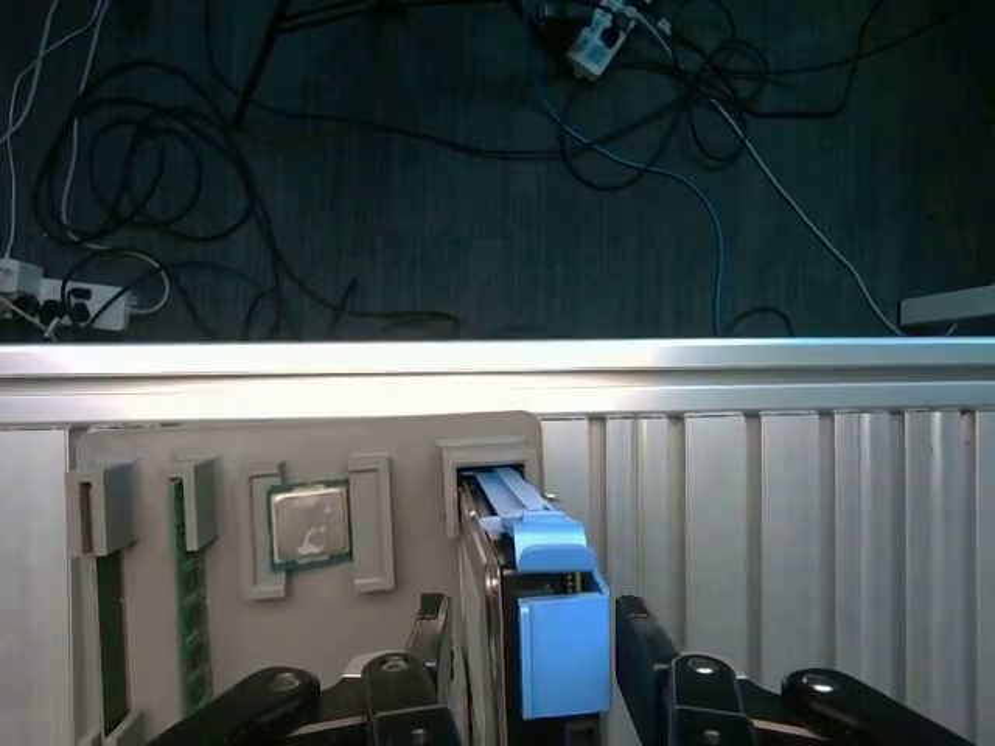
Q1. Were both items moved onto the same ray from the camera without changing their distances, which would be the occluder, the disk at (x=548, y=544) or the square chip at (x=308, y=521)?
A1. the disk

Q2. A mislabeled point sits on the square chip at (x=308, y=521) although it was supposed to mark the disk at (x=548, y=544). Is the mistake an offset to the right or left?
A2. left

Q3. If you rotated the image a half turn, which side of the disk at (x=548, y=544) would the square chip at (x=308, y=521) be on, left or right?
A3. right

